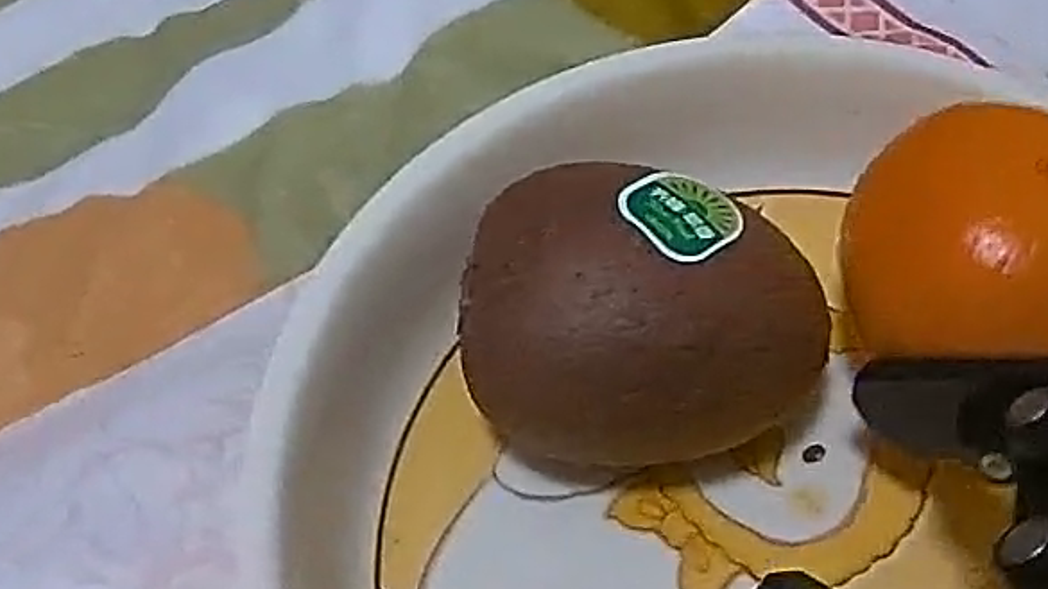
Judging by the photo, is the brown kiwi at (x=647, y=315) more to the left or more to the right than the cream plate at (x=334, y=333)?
right
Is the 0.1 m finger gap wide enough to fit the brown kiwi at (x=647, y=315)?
Yes
